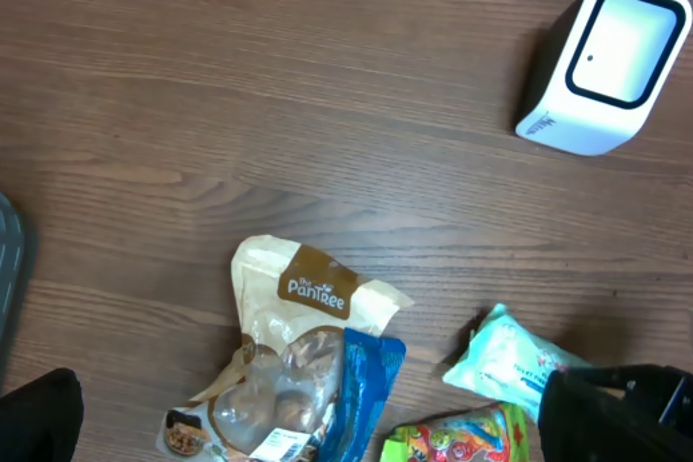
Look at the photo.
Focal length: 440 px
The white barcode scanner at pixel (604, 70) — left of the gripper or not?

no

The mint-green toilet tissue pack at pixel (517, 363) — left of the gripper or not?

no

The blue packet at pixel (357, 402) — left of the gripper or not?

no

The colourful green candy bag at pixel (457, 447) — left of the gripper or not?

no

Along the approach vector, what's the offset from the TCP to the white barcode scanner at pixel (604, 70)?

approximately 31.3 cm

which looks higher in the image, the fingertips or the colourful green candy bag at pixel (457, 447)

the fingertips

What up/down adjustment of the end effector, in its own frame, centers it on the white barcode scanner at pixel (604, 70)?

up: 4.4 cm

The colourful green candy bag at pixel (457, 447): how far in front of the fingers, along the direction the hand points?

approximately 17.9 cm

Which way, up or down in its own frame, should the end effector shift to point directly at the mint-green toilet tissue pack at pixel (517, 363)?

down

